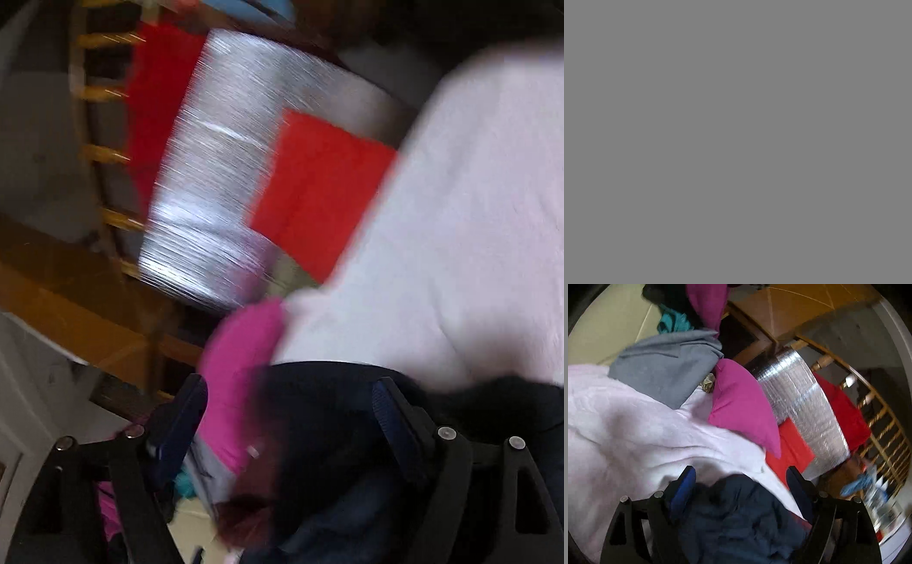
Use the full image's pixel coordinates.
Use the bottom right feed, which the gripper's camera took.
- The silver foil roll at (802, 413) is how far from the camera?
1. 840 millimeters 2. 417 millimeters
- 1
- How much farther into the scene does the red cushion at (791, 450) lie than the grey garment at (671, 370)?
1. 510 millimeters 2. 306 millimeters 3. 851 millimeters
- 1
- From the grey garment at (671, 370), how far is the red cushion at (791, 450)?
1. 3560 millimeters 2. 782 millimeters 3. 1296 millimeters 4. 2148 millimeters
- 2
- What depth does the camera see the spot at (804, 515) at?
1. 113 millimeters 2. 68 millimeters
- 2
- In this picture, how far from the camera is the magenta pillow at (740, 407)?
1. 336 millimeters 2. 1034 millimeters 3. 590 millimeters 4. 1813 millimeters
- 1
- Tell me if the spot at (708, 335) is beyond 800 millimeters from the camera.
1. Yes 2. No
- 2
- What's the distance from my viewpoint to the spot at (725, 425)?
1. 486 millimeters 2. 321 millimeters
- 2
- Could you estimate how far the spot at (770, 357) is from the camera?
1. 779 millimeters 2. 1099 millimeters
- 1
